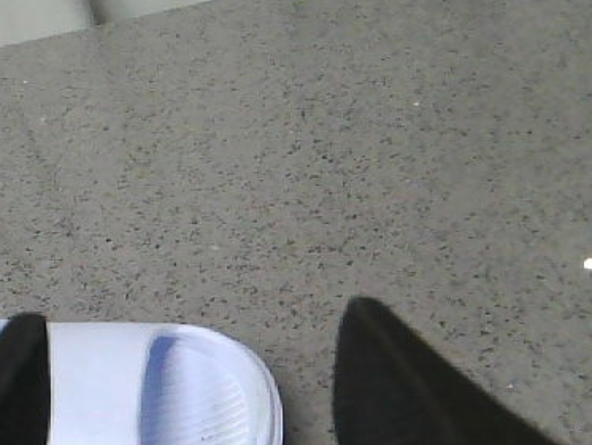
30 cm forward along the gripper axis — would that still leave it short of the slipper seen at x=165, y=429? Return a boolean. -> False
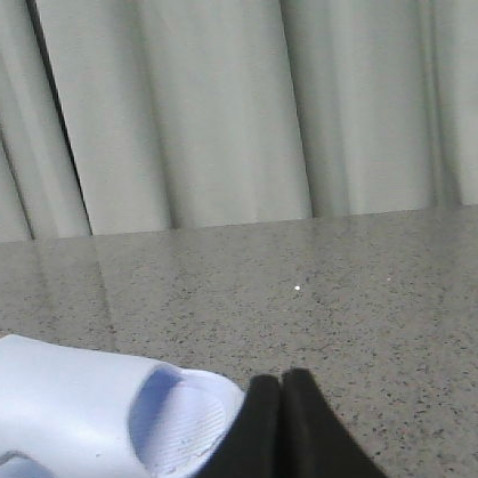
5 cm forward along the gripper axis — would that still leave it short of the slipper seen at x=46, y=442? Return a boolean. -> True
